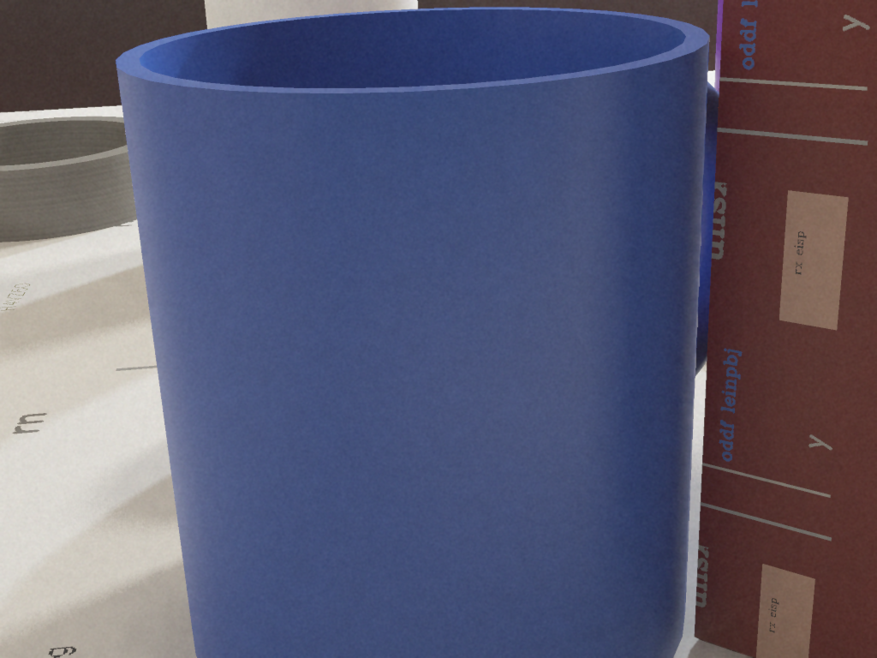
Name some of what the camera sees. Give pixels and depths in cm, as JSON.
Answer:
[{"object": "mug", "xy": [429, 326], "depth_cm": 13.6}]

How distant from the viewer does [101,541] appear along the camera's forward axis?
215mm

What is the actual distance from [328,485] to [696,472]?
4.20 inches

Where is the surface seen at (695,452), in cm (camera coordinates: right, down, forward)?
(5.1, 2.5, 23.8)

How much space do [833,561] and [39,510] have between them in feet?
0.474

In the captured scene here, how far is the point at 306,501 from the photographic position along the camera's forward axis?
14.7 cm

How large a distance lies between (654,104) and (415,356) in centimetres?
4.0

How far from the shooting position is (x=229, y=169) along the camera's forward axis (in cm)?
13.5

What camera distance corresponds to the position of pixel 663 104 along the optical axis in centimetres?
14.0

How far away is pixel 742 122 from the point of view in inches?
5.93

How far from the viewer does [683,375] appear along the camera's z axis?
0.160 metres

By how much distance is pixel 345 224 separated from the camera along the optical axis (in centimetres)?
13.2

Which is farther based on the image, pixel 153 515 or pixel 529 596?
pixel 153 515

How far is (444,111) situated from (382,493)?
0.153 feet

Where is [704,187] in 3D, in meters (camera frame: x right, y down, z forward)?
(0.048, -0.025, 0.214)

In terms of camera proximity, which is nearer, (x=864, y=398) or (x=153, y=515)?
(x=864, y=398)

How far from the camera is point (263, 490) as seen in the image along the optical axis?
15.0 cm
